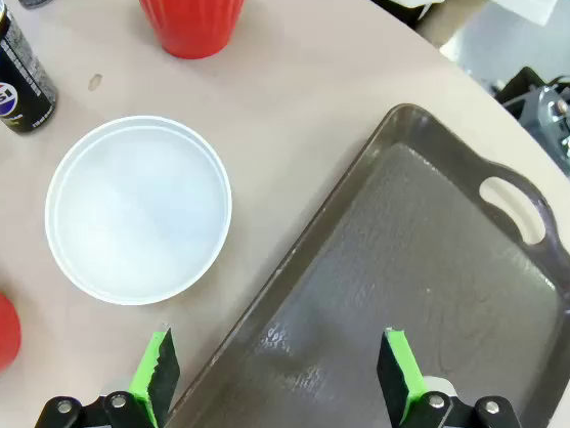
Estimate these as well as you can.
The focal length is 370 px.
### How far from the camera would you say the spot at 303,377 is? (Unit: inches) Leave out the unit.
9.3

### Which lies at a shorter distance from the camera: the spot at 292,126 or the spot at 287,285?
spot at 287,285

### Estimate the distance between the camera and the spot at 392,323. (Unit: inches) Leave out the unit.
10.1

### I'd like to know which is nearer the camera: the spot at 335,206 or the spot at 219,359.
spot at 219,359

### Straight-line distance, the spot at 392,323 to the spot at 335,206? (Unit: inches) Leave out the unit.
3.8

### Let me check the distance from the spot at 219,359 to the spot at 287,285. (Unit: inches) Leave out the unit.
2.6

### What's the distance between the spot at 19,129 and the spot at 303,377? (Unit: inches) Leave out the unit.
11.1

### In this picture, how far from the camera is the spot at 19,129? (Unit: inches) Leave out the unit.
9.0

